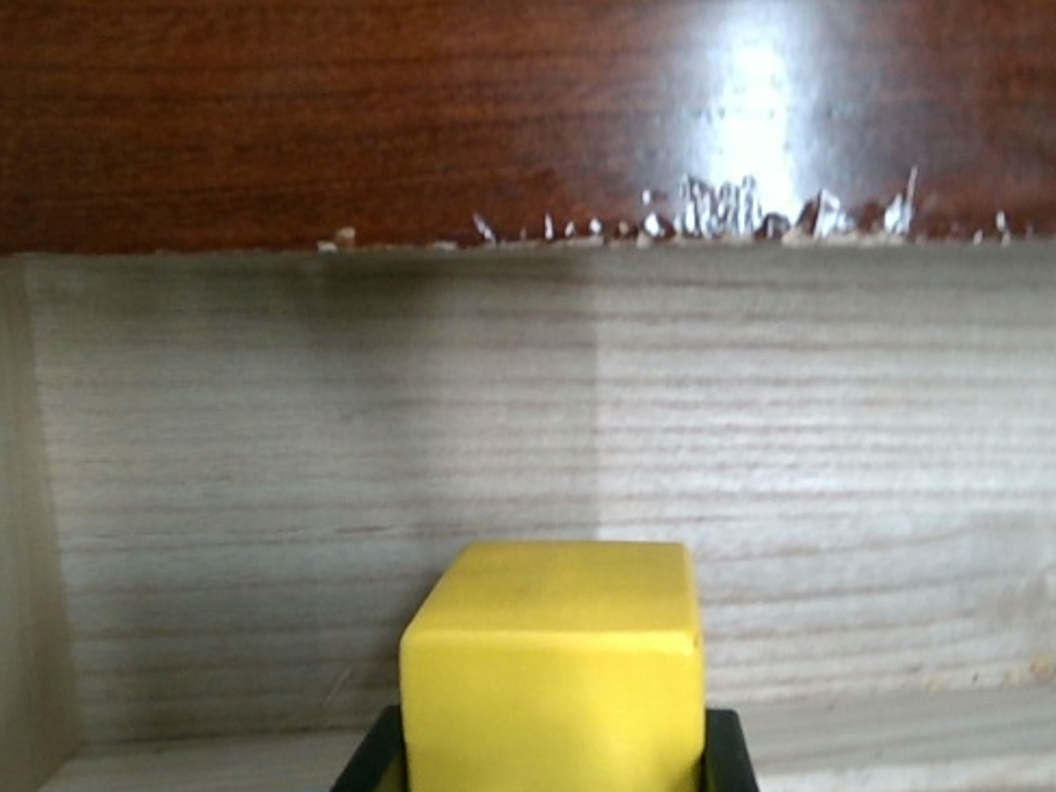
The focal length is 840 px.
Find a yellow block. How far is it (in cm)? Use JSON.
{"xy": [555, 663], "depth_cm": 13.8}
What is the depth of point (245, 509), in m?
0.22
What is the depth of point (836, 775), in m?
0.21
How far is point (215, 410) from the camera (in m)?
0.21
